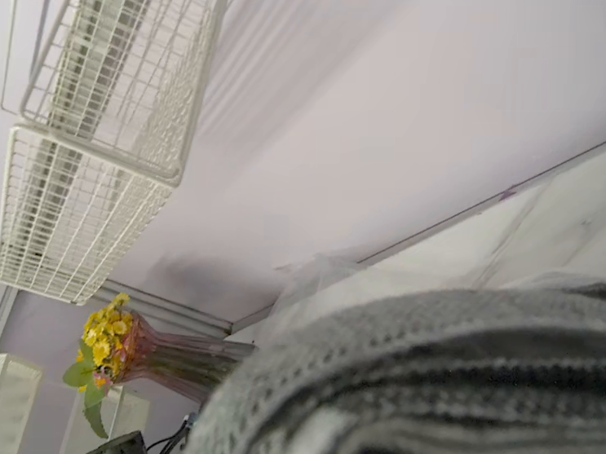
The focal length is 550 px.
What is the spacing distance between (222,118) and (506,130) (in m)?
0.247

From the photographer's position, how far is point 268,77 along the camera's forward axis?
1.503 ft

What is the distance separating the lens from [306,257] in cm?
73.8

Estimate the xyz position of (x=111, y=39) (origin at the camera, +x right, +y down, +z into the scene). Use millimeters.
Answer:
(-145, -131, 389)

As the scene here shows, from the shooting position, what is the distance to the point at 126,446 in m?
0.607

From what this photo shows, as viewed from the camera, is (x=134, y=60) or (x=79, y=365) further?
(x=79, y=365)

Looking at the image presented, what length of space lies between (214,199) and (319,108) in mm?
208

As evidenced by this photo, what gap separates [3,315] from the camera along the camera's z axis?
0.835 m

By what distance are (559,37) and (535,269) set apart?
0.549 ft

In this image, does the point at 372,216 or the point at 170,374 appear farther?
the point at 170,374

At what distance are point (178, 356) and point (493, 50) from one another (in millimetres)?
539

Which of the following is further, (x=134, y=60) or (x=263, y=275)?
(x=263, y=275)

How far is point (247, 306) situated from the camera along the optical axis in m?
0.920

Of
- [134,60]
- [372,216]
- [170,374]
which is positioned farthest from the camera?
[170,374]

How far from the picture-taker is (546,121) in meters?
0.469

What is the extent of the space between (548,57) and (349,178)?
20.9 centimetres

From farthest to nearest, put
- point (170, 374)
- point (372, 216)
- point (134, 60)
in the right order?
point (170, 374), point (372, 216), point (134, 60)

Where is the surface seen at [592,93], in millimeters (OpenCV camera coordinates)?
(212, -95, 441)

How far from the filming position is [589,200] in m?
0.446

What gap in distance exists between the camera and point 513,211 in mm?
504

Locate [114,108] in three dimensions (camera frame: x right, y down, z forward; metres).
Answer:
(-0.172, -0.100, 0.473)

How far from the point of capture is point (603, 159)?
1.465ft

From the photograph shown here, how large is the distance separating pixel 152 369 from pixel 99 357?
73 millimetres
